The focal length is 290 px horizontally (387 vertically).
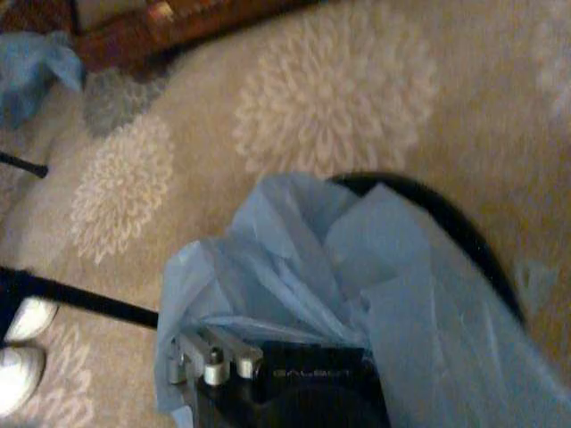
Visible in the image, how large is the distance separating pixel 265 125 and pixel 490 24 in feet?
1.556

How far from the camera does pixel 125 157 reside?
0.786 meters

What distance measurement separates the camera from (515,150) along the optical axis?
46.9cm

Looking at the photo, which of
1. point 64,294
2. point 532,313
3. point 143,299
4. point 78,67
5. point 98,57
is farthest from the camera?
point 78,67

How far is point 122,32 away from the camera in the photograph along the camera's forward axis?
0.735m

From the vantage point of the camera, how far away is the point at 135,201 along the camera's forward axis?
71.3 cm

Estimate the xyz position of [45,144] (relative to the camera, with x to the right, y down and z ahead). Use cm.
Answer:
(-78.9, -18.5, 93.3)

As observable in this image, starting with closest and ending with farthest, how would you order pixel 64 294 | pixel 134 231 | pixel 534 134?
pixel 64 294, pixel 534 134, pixel 134 231

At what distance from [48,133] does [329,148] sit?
95.7 centimetres

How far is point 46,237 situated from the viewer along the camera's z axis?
0.753 m

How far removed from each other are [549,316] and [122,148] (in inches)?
37.09

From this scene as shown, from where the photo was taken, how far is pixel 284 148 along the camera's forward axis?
0.625 metres

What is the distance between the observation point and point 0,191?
899 mm

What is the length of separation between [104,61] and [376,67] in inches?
28.30

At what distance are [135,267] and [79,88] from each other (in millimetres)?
662

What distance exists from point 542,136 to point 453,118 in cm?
13.0

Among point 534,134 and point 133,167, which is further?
point 133,167

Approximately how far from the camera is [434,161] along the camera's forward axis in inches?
19.99

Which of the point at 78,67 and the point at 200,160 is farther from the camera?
the point at 78,67

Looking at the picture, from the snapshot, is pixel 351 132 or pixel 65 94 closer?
pixel 351 132

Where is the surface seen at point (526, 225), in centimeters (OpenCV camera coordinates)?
(35.4, 0.5, 42.8)

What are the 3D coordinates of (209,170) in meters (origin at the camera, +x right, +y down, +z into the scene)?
(-0.184, -0.087, 0.673)

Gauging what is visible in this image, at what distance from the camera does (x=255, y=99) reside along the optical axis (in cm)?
70.3
